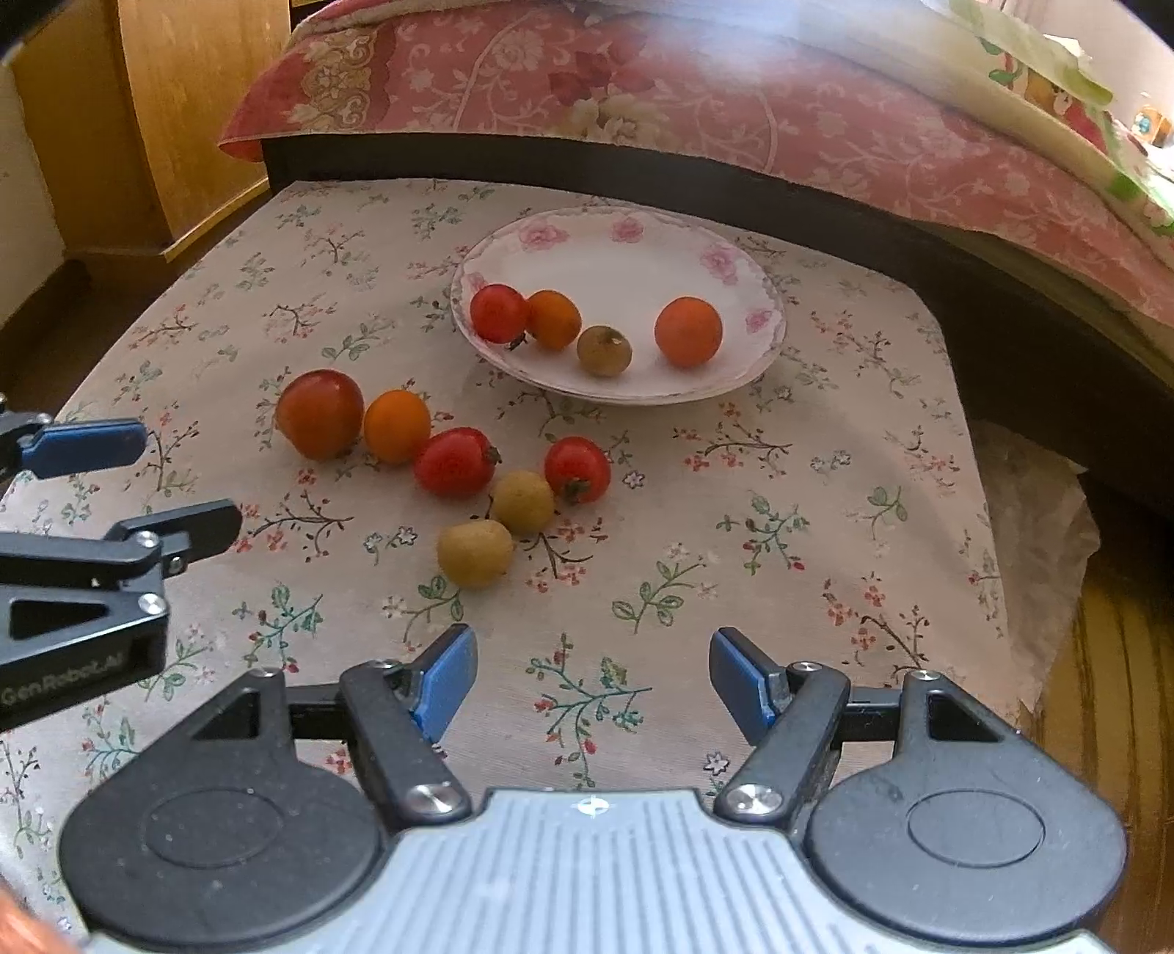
In the picture, would the small orange fruit located at (x=690, y=323) be moved right or left to get to the oval red tomato located at (x=458, y=459)?

Left

Is the oval red tomato located at (x=458, y=459) less broad than 20 mm? Reply YES or NO.

NO

Looking at the gripper camera image, is the small tan fruit located at (x=605, y=352) narrower than 11 mm? Reply YES or NO.

NO

the move from the small orange fruit located at (x=690, y=323) to the small tan fruit located at (x=605, y=352) in camera left/right, up/down, forward/back?

43 mm to the left / 17 mm down / 2 mm back

